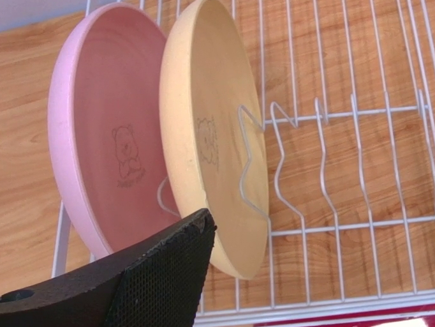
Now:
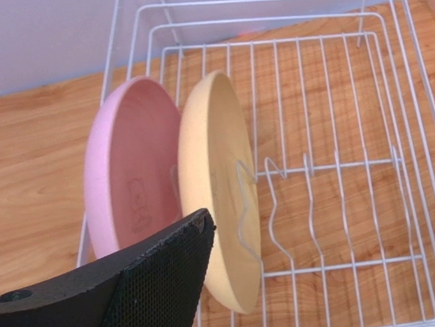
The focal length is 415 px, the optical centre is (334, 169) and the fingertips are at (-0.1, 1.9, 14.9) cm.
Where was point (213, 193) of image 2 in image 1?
[203, 141]
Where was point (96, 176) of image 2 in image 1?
[59, 121]
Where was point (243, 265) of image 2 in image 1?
[247, 223]
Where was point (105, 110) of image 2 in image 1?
[69, 44]
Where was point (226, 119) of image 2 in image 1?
[225, 57]
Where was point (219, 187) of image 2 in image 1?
[219, 136]
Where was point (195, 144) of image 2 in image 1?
[176, 84]
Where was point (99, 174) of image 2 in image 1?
[61, 118]
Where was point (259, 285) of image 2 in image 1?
[266, 244]
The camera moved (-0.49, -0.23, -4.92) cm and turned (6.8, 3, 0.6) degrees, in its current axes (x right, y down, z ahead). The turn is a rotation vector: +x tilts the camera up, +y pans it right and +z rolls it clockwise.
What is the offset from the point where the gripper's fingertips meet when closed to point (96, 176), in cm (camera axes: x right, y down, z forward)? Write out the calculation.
Same point in image 1: (59, 121)
Lens distortion: small
Without the rotation = (59, 121) rotated by (-6.8, -3, -0.6) degrees = (28, 173)
Shift in x = 28 - 96 = -68 px
Pixels from centre = 28 - 334 = -306 px
Depth = (focal length * move right - pixels from centre * move ahead) / shift = (415 * (-0.49) - (-306) * (-4.92)) / (-68) = (-203.35 - 1505.52) / (-68) = -1708.87 / (-68) = 25.1 cm
Right of the camera = (x - centre x) * depth / focal length = (96 - 334) * 25.1 / 415 = -14.4 cm
Down from the camera = (y - centre y) * depth / focal length = (176 - 169) * 25.1 / 415 = 0.4 cm
Offset = (right, down, depth) - fingertips = (-14.4, 0.4, 25.1) - (-0.1, 1.9, 14.9) = (-14.3, -1.5, 10.2) cm
Between the fingers? no
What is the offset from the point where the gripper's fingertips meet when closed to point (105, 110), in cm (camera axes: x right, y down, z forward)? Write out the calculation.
Same point in image 1: (69, 44)
Lens distortion: small
Without the rotation = (69, 44) rotated by (-6.8, -3, -0.6) degrees = (44, 96)
Shift in x = 44 - 105 = -61 px
Pixels from centre = 44 - 334 = -290 px
Depth = (focal length * move right - pixels from centre * move ahead) / shift = (415 * (-0.49) - (-290) * (-4.92)) / (-61) = (-203.35 - 1426.8) / (-61) = -1630.15 / (-61) = 26.7 cm
Right of the camera = (x - centre x) * depth / focal length = (105 - 334) * 26.7 / 415 = -14.7 cm
Down from the camera = (y - centre y) * depth / focal length = (110 - 169) * 26.7 / 415 = -3.8 cm
Offset = (right, down, depth) - fingertips = (-14.7, -3.8, 26.7) - (-0.1, 1.9, 14.9) = (-14.6, -5.7, 11.8) cm
Between the fingers? no
